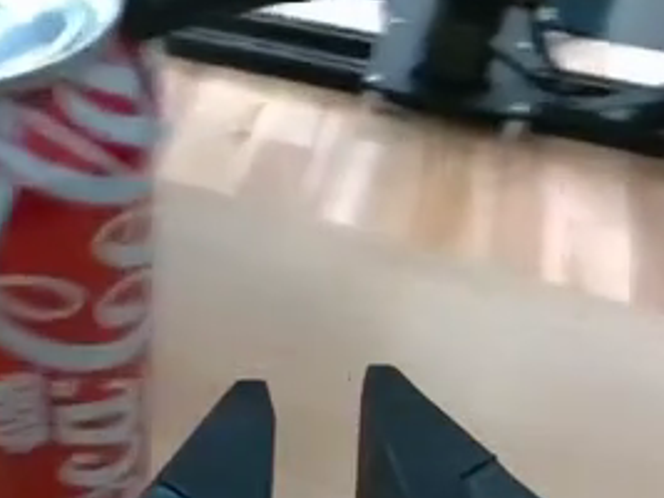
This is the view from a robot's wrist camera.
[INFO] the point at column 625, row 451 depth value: 23.0 cm
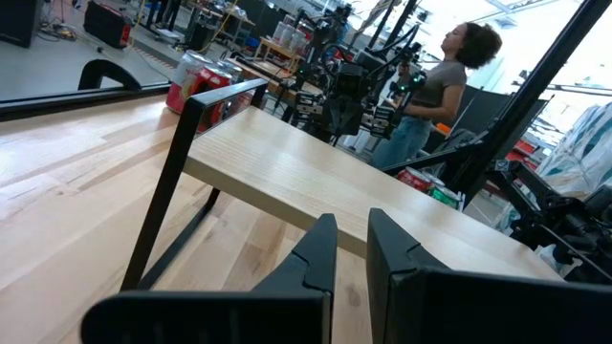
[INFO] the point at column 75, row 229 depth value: 29.0 cm
